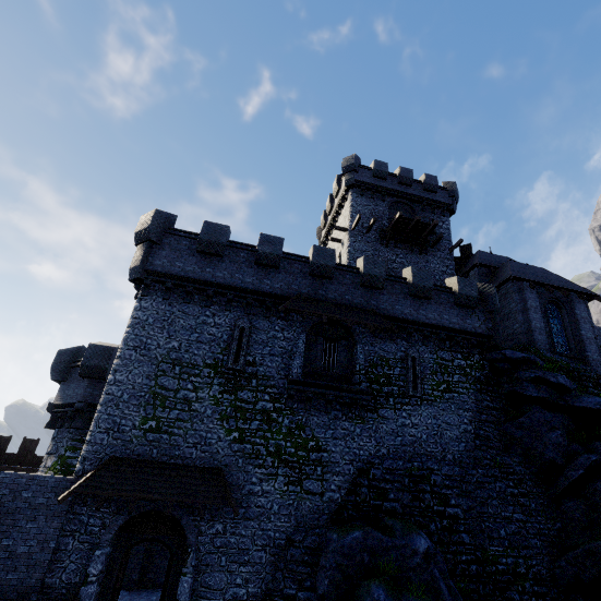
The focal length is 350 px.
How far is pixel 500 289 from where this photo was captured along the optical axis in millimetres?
23749

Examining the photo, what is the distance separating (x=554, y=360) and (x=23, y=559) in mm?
26209

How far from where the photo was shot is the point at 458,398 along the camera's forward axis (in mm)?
18184

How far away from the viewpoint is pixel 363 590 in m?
10.8

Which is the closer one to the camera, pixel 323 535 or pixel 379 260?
pixel 323 535

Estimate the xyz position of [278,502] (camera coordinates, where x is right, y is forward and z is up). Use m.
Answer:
(-0.91, 14.49, -8.55)

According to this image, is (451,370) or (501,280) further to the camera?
(501,280)

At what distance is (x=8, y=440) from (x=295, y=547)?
25.5m

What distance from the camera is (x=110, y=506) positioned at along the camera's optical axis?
44.1 ft

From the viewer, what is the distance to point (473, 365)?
759 inches

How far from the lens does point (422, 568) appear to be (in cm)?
1205

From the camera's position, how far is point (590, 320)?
73.8 feet

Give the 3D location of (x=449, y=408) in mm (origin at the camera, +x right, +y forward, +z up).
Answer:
(7930, 17840, -5718)

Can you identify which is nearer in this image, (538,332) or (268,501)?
(268,501)

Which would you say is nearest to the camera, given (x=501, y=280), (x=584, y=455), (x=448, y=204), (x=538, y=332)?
(x=584, y=455)

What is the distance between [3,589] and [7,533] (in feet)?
5.44

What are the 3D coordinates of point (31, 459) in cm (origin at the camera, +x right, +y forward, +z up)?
(-2006, 2671, -1192)

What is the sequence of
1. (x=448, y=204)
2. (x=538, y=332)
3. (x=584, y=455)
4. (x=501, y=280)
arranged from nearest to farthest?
(x=584, y=455), (x=538, y=332), (x=501, y=280), (x=448, y=204)

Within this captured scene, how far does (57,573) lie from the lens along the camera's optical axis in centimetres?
1231

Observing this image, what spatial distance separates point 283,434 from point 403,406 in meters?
6.32

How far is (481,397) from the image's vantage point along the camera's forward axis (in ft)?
60.1

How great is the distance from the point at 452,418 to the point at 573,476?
5904 mm

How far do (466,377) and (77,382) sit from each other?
21.7m
